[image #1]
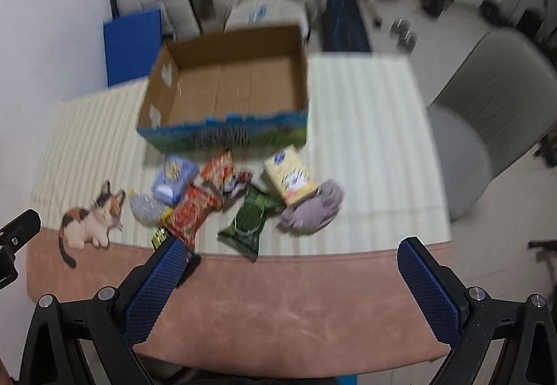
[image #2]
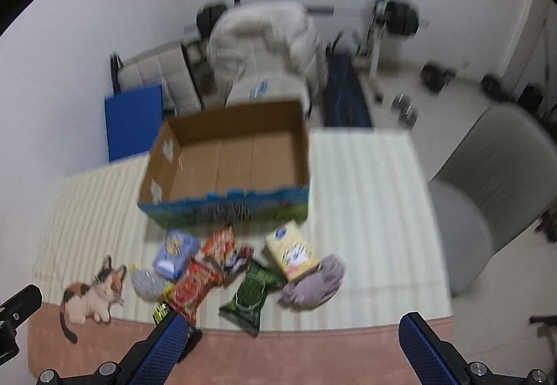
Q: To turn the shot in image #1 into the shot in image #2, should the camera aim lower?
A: No
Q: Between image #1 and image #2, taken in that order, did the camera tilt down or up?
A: Up
